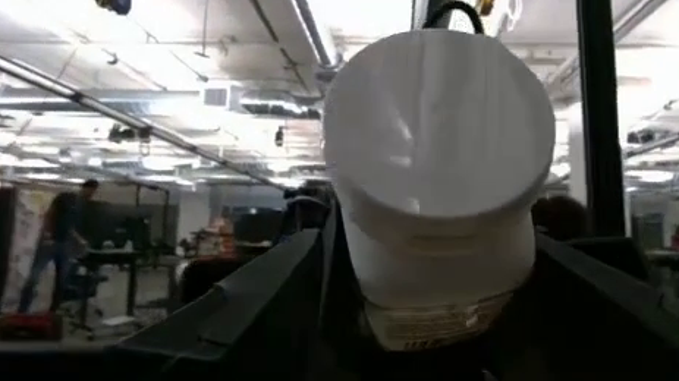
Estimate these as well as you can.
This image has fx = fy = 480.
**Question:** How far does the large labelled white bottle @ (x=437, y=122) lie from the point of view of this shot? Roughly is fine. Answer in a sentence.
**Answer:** From the viewpoint of this photo, the large labelled white bottle is 82 mm away.

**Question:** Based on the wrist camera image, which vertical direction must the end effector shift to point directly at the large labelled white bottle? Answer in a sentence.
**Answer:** As shown by the wrist cam, the gripper reaches the large labelled white bottle in aim by moving up.

